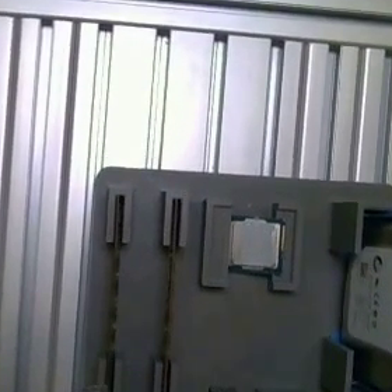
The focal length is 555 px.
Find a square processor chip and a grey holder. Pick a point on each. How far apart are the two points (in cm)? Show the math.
Square processor chip: pixel (255, 244), depth ≈ 36.2 cm
Grey holder: pixel (259, 338), depth ≈ 37.2 cm
Gap across the image ≈ 6.3 cm
Depth gap = 37.2 - 36.2 = 1.0 cm
Total distance = sqrt(gap across the image^2 + depth gap^2) = sqrt(6.3^2 + 1.0^2) = 6.4 cm
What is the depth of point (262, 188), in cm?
36.9
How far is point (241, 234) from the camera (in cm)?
36.3
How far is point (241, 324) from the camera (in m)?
0.371
